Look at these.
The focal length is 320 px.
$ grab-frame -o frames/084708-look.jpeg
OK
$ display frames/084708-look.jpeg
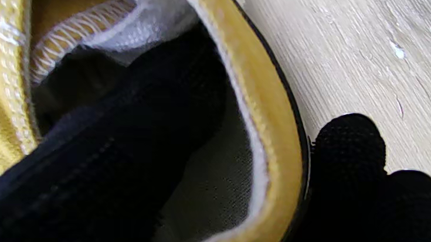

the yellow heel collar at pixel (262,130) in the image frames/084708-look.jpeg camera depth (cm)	8.0
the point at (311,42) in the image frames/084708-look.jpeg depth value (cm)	22.0
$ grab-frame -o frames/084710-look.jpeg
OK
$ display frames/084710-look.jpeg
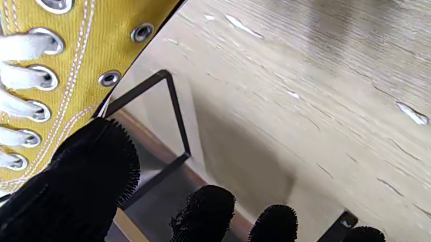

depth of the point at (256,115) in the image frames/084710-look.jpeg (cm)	31.7
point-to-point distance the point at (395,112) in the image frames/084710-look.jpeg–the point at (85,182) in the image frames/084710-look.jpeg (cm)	18.1
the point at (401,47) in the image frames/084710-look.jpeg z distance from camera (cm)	16.7
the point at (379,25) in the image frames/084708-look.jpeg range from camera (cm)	16.4
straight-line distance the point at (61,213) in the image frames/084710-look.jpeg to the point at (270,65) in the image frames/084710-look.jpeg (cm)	21.5
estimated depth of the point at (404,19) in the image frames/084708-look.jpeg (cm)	15.0
